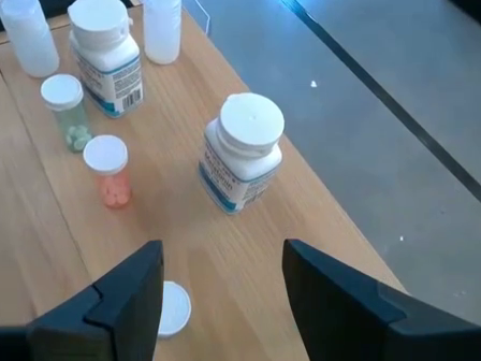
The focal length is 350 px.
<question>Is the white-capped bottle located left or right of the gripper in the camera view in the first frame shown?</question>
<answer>Left</answer>
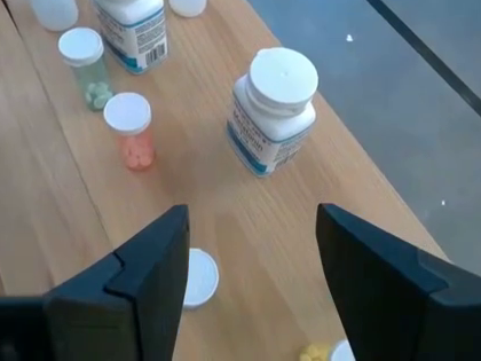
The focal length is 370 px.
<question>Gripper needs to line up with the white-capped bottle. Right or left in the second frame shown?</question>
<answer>Left</answer>
